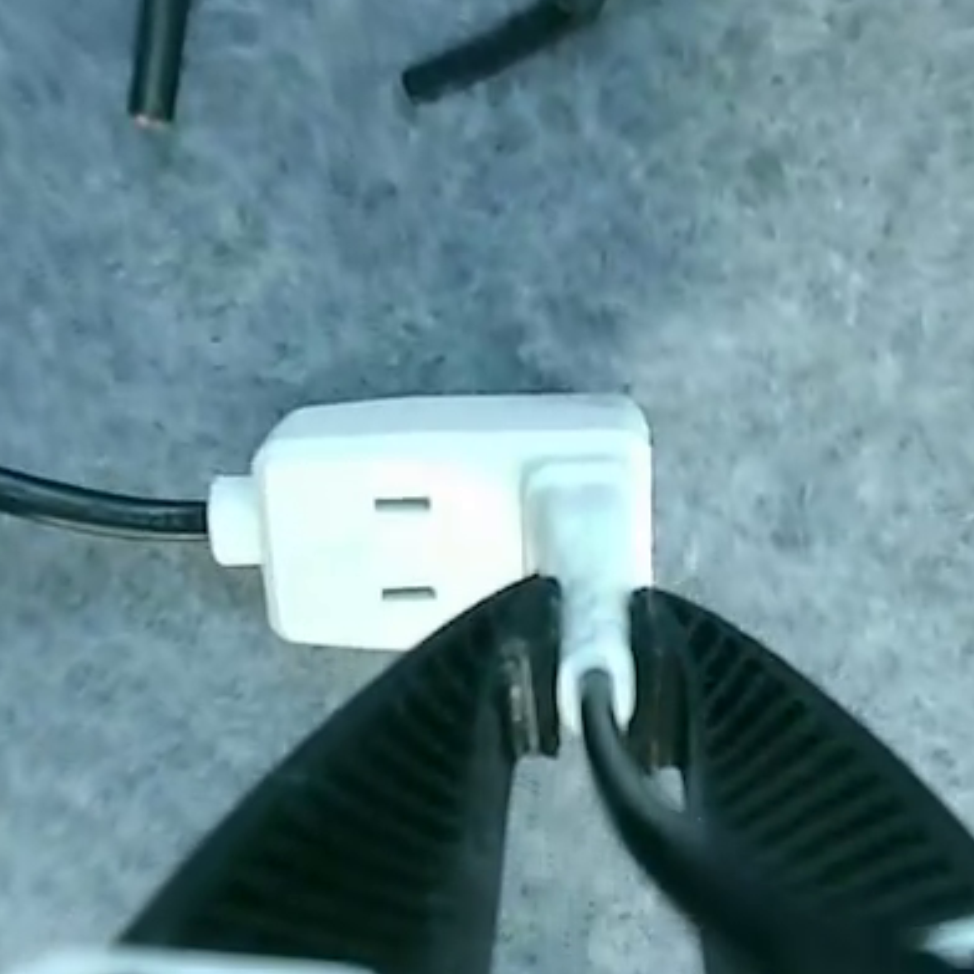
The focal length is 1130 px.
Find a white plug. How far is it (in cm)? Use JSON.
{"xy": [388, 513], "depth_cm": 13.7}
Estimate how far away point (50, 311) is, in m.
0.153
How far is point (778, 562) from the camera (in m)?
0.163
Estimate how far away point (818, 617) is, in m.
0.165
